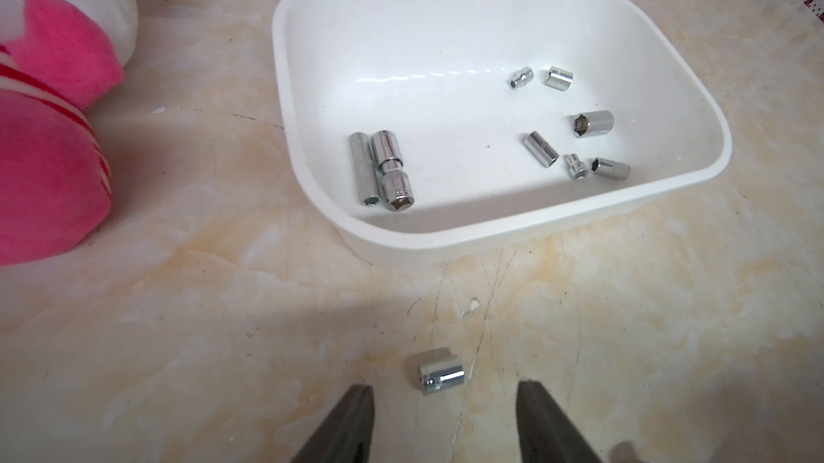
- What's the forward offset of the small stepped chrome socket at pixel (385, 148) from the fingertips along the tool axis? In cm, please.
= 12.7
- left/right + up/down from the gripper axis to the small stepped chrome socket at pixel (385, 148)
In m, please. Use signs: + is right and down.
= [-0.035, -0.041]
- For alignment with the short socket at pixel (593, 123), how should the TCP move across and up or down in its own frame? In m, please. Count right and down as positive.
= [0.115, -0.045]
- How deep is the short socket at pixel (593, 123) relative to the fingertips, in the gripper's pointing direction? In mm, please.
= 182
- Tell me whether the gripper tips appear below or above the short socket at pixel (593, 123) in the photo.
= below
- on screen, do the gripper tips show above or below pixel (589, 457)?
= above
